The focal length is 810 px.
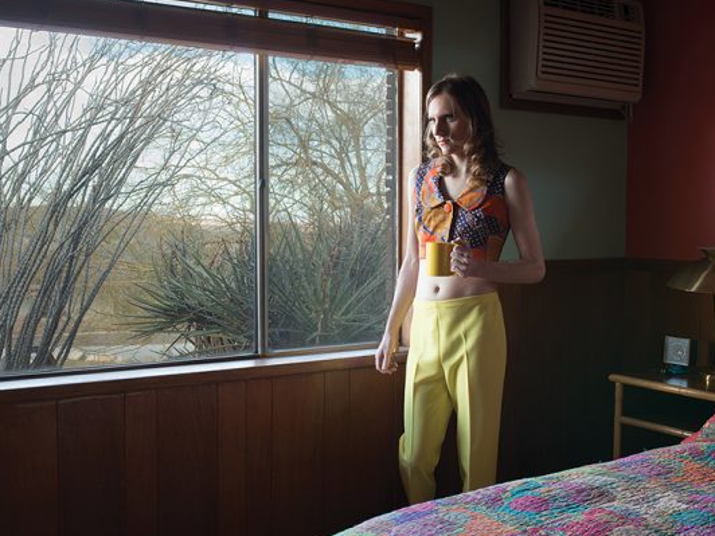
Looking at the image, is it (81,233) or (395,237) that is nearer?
(81,233)

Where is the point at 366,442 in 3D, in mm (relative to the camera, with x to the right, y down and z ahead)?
(30, 591, 2741)

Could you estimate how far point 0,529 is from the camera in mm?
2163

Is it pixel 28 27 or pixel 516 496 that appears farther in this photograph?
pixel 28 27

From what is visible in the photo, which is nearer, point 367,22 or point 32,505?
point 32,505

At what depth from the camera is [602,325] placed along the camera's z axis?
3315mm

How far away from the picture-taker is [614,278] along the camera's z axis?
10.9 ft

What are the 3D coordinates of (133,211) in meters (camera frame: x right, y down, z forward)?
(-0.67, -0.17, 2.43)

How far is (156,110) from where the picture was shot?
2.44m

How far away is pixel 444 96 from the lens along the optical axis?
93.0 inches

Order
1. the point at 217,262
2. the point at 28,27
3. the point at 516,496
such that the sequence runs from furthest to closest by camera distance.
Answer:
1. the point at 217,262
2. the point at 28,27
3. the point at 516,496

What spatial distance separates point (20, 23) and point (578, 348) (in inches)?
91.3

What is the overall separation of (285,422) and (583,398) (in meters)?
1.36

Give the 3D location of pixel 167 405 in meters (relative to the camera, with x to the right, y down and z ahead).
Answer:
(-0.56, 0.40, 2.37)

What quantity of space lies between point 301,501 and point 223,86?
4.44 ft

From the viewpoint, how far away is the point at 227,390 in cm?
246

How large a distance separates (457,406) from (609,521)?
0.89 metres

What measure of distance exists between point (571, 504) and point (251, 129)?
5.10ft

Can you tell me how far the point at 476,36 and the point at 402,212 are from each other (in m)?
0.71

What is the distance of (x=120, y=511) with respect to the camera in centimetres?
233

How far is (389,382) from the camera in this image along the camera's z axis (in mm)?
2768

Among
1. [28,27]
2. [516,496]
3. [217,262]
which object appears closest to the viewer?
[516,496]

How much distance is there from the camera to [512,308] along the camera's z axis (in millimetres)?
3048
